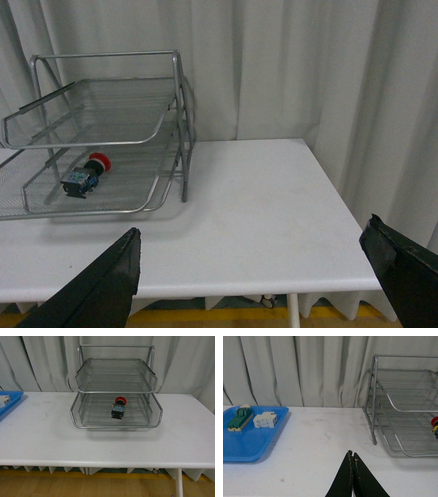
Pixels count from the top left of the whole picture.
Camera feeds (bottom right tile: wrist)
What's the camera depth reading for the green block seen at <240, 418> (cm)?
59.5 cm
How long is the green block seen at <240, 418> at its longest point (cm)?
11.8 cm
